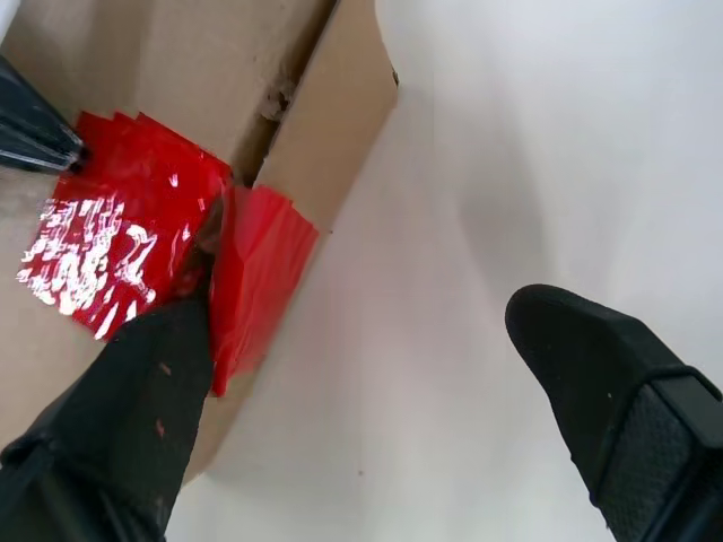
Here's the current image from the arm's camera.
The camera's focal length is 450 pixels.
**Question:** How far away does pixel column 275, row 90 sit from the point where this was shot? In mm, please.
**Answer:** Looks like 89 mm.

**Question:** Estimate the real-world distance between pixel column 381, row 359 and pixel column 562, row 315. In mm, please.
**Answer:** Roughly 58 mm in a straight line.

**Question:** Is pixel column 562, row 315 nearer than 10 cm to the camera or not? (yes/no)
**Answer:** yes

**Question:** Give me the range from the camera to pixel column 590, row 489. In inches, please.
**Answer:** 2.9 in from the camera.

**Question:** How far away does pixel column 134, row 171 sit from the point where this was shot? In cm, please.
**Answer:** Close to 9.0 cm.

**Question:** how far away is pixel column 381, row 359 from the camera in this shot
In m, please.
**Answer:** 0.129 m or so.

